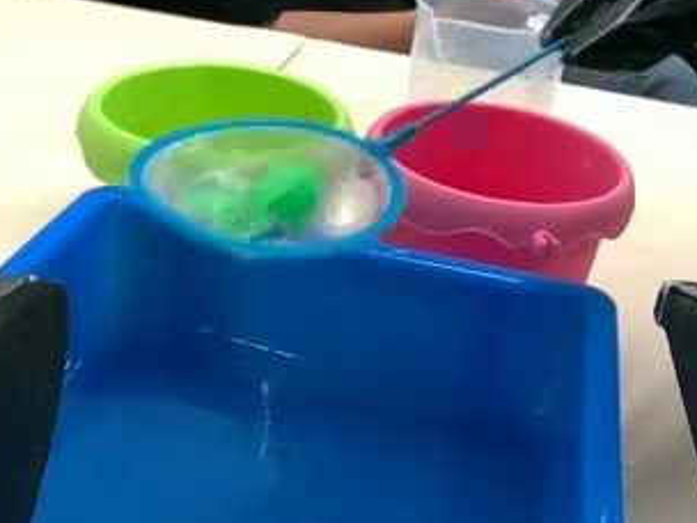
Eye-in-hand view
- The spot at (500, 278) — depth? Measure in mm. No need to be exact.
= 329
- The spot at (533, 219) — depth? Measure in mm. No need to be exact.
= 356
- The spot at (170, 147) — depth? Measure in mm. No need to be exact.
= 330
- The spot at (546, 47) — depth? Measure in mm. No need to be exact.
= 308
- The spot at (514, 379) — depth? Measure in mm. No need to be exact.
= 340
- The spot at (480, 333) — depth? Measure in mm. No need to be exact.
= 338
